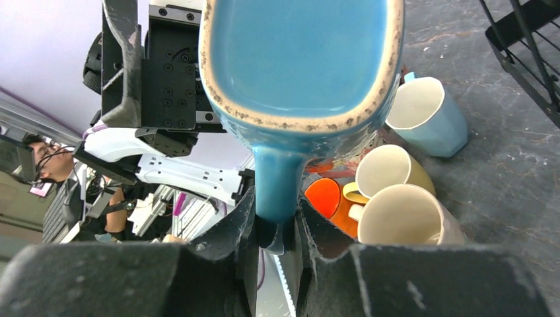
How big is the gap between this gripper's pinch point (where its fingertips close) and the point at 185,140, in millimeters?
225

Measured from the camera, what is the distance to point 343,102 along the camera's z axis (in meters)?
0.07

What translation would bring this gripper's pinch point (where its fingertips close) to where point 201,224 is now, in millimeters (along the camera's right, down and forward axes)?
(-240, 187, 739)

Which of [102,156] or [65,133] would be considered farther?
[65,133]

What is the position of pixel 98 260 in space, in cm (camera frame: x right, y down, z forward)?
(-2.1, 1.2, 3.4)

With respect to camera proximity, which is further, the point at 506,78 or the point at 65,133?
the point at 65,133

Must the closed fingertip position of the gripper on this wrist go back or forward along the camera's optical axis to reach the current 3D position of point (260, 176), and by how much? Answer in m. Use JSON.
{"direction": "back", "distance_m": 0.060}

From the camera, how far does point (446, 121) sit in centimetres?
35.9

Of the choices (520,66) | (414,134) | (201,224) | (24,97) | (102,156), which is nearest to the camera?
(414,134)

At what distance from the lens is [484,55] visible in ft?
1.49

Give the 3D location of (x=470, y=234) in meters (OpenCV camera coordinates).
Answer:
(0.244, 0.096, 0.359)

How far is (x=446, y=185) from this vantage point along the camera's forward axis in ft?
1.34

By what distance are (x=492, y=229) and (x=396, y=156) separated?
0.14 meters

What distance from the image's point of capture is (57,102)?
0.67m

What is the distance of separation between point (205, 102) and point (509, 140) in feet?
1.28

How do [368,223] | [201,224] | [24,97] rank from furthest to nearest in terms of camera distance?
[201,224] > [24,97] > [368,223]

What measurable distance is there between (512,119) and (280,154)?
1.434ft

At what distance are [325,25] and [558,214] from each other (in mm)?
384

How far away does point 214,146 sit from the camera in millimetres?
857

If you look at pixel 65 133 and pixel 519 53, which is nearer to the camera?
pixel 519 53

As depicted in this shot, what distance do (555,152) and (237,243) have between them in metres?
0.42

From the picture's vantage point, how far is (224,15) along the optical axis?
78 millimetres

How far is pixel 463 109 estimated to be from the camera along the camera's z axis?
44.0cm

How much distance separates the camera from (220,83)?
0.256 ft

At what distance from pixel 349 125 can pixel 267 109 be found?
0.02 m

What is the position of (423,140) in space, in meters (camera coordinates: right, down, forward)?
(0.194, -0.025, 0.381)

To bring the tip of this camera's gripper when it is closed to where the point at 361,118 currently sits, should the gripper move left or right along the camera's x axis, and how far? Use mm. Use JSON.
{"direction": "right", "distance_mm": 23}
